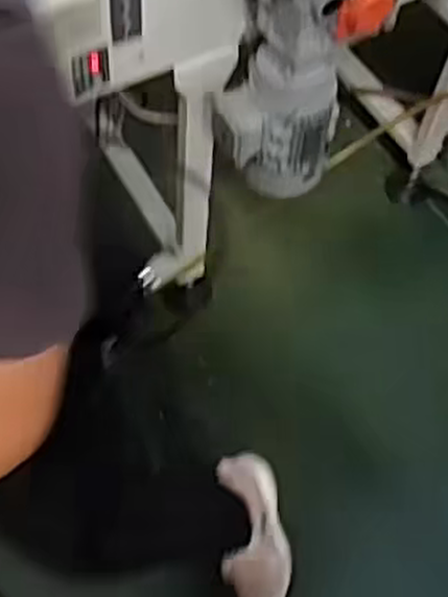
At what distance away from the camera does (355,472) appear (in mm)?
1570

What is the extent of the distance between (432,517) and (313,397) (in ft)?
0.979

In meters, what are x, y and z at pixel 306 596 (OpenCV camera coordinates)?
(0.138, 0.504, 1.448)

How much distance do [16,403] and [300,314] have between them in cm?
119.2

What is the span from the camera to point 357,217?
5.531 feet

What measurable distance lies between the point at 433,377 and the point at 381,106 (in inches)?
21.46

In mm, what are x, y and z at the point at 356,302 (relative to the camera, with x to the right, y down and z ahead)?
(263, 6, 1662)

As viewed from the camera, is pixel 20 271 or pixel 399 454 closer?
pixel 20 271

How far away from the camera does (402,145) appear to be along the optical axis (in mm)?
1659

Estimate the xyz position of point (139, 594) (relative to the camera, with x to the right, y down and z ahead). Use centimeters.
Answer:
(-13.8, 47.6, 135.9)

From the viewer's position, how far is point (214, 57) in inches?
43.47

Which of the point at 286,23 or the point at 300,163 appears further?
the point at 300,163

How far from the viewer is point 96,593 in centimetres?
132.1

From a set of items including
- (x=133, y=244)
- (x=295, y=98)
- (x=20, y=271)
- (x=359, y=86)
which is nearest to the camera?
(x=20, y=271)

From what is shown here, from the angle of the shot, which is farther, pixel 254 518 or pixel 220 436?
pixel 220 436

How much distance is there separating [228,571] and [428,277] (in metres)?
0.735

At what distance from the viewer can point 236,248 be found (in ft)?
5.323

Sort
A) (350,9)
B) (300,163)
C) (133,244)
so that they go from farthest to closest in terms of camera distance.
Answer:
(133,244) → (300,163) → (350,9)

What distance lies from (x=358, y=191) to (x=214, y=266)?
34.8 cm

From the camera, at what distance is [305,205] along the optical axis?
167.4cm

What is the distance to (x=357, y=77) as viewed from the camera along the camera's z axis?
1.682 meters

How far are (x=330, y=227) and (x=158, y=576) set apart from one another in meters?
0.745

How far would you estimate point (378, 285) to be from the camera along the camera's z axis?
1672 millimetres
